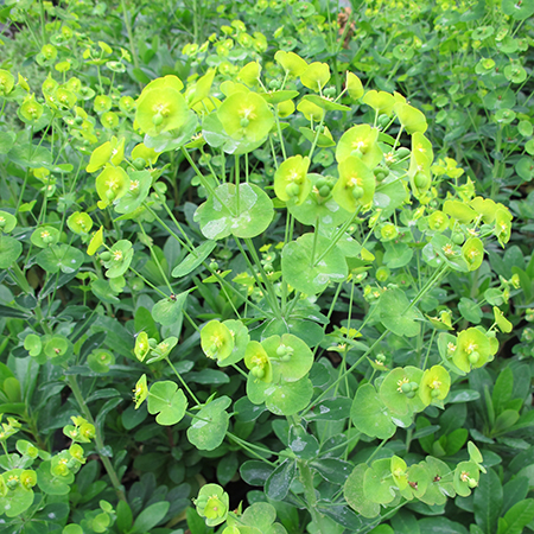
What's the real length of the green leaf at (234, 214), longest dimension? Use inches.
0.9

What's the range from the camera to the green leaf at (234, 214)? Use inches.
7.5

